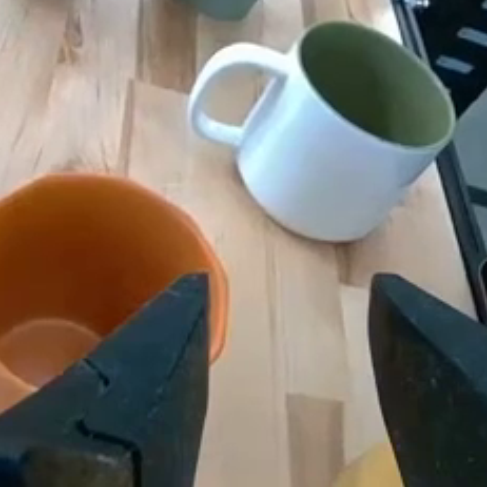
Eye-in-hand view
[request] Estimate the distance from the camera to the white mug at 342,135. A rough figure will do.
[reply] approximately 34cm
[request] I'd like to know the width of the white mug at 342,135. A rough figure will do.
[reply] approximately 11cm
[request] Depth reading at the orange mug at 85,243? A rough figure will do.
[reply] approximately 27cm
